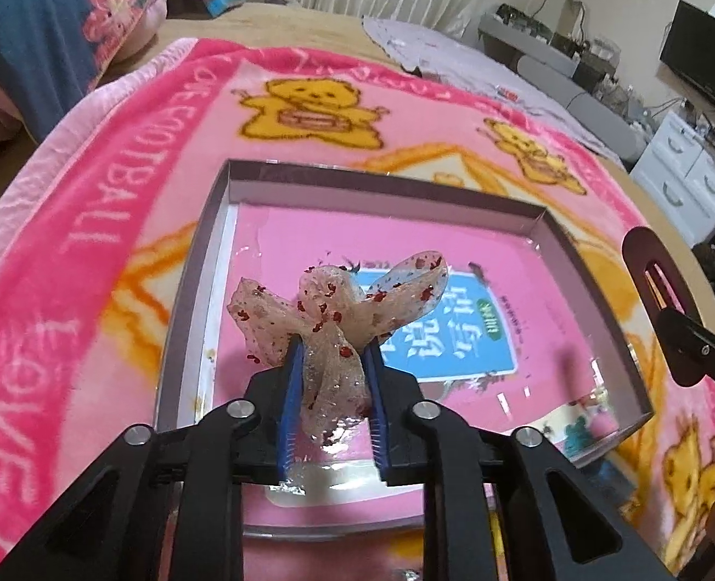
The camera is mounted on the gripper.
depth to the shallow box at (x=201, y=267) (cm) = 17
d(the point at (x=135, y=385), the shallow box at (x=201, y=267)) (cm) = 8
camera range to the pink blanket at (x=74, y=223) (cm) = 19
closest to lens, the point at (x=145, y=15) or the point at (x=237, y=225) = point at (x=237, y=225)
